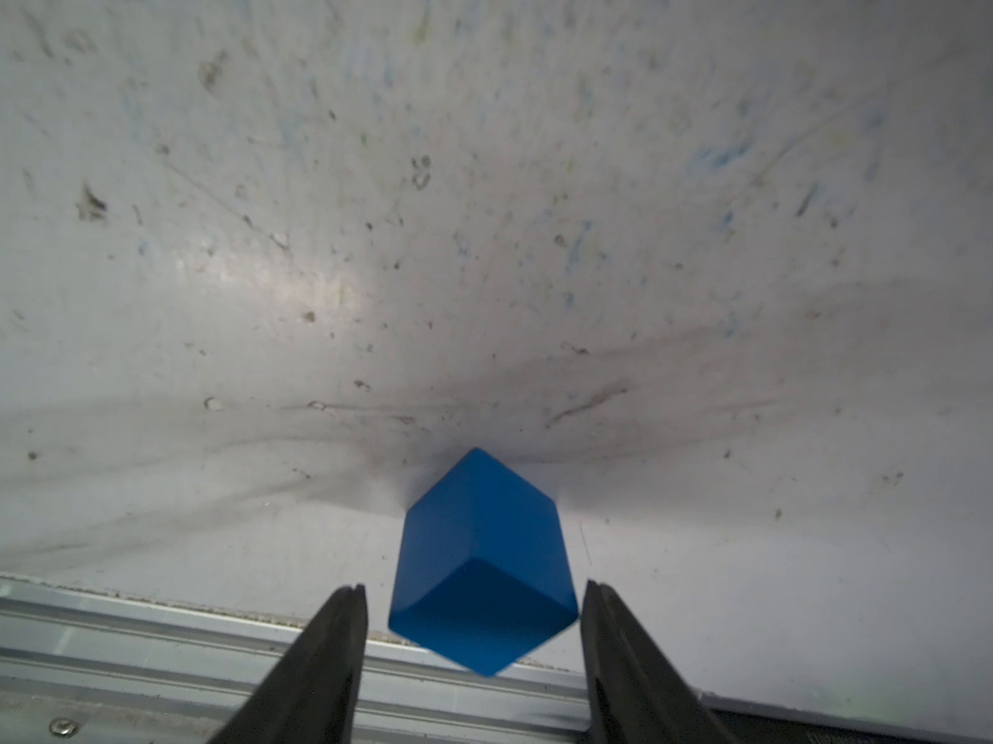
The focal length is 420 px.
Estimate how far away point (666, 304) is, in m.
0.088
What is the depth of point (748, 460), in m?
0.108
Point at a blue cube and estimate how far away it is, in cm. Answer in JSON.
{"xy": [484, 568], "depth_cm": 8.2}
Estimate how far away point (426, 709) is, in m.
0.166
